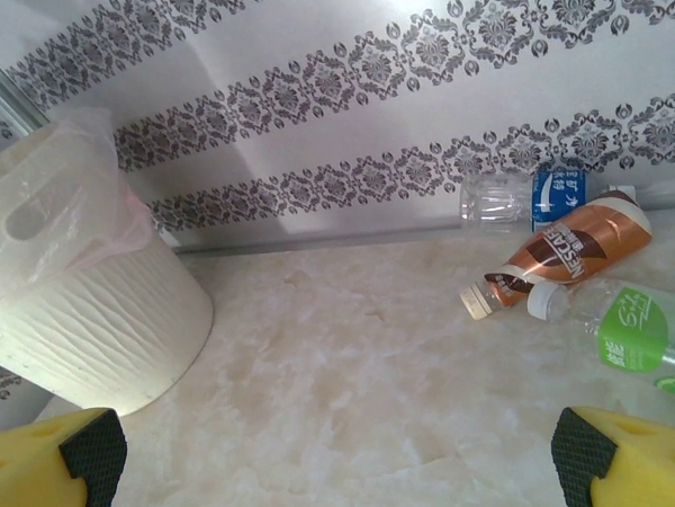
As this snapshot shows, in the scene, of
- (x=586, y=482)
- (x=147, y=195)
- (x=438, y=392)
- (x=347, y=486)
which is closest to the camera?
(x=586, y=482)

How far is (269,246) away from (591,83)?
19.16 inches

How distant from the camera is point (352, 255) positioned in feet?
1.927

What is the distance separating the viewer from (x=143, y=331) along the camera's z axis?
0.516 meters

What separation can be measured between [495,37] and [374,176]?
0.212 metres

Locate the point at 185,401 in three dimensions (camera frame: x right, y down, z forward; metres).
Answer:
(-0.184, 0.179, 0.529)

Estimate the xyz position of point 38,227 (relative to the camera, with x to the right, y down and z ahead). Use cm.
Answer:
(-27.8, -2.5, 40.9)

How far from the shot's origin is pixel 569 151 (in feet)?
1.451

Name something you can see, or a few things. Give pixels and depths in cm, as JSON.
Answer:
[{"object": "bin", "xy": [79, 292], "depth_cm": 45.5}, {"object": "blue-labelled bottle", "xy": [540, 201], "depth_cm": 42.7}, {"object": "brown-labelled bottle", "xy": [568, 252], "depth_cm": 37.3}, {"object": "green-labelled bottle", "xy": [635, 326], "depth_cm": 29.5}]

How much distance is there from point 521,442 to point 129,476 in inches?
16.14

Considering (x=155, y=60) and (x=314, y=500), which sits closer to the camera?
(x=314, y=500)

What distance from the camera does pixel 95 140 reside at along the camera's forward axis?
1.525 ft

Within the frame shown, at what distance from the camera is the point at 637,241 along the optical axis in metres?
0.366

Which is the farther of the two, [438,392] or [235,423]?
[235,423]

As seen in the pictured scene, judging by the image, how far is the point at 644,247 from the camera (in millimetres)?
401

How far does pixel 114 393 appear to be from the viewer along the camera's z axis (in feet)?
1.730

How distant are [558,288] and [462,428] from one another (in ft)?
0.454

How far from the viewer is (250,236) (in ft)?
2.442
